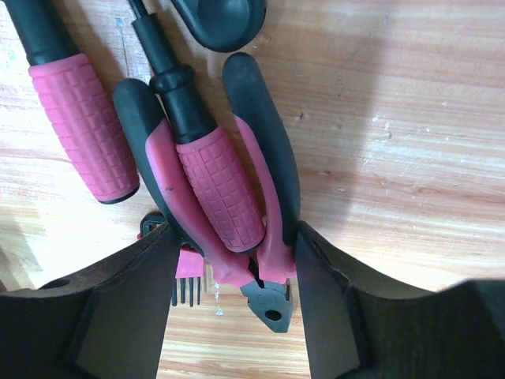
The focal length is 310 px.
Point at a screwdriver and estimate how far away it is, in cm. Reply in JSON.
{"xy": [74, 99], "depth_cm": 10.3}
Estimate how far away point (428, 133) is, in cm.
12.1
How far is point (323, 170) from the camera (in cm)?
13.3
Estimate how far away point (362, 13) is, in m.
0.10
